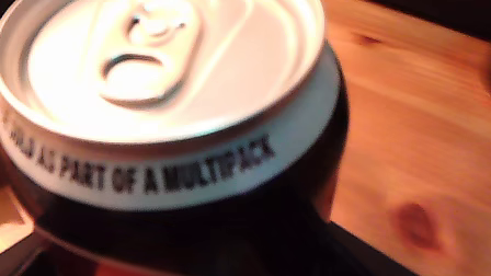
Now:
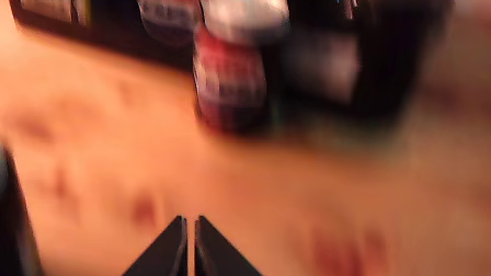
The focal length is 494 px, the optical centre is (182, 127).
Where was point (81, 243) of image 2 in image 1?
hidden
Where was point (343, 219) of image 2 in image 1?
out of view
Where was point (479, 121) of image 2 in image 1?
out of view
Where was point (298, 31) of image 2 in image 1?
out of view
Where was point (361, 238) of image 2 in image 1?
out of view
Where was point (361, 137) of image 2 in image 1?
out of view
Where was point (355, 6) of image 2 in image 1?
out of view
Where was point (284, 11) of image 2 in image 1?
out of view
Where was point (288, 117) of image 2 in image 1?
out of view
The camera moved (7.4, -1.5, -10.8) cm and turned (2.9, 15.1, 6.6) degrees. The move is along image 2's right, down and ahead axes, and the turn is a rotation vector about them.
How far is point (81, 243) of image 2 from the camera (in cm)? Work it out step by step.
Same point in image 1: hidden, so can't triangulate
Depth ≈ 31.4 cm
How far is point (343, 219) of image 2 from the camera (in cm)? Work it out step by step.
Same point in image 1: out of view, so can't triangulate
Depth ≈ 33.5 cm
